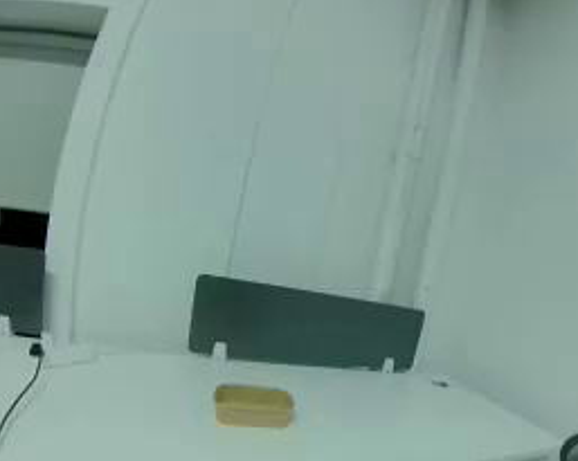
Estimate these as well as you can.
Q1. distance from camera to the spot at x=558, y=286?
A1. 87.8 cm

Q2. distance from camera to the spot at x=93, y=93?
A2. 102.0 cm

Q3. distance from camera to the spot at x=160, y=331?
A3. 105.4 cm

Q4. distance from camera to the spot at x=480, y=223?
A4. 123.6 cm

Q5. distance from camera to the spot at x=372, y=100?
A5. 127.9 cm

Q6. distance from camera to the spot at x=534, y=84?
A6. 119.0 cm

